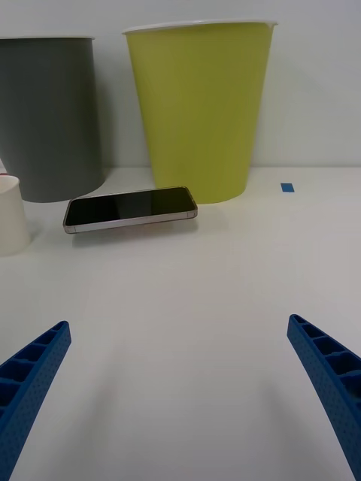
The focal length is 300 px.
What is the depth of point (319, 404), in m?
0.194
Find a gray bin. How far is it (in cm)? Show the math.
Pixel: (49, 128)
Edges: (41, 37), (54, 200)
Span in the image = √((54 - 41)² + (200 - 37)²) = 164 px
Physical span ≈ 22.7 cm
Distance = focal length · physical span / span in the image = 300 · 22.7 / 164 = 41.5 cm
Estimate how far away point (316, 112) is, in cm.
51.9
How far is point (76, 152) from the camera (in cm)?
46.8
